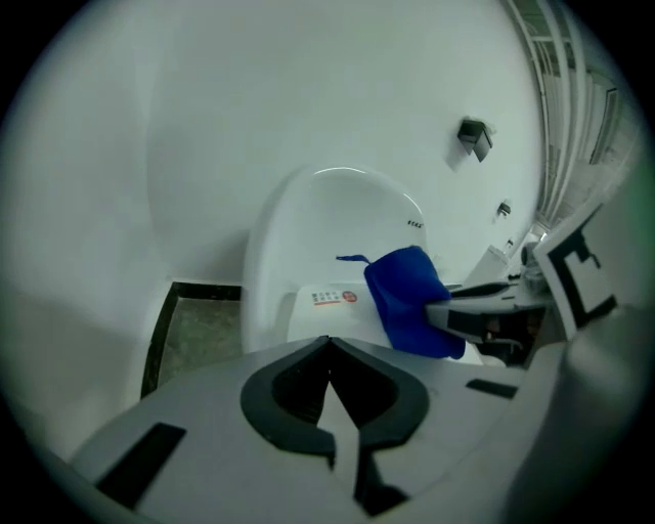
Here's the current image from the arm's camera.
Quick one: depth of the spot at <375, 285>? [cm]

approx. 17.5 cm

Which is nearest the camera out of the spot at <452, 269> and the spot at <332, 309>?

the spot at <332, 309>

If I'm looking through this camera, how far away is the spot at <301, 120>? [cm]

approx. 32.4 cm

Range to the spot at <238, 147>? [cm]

approx. 31.8 cm

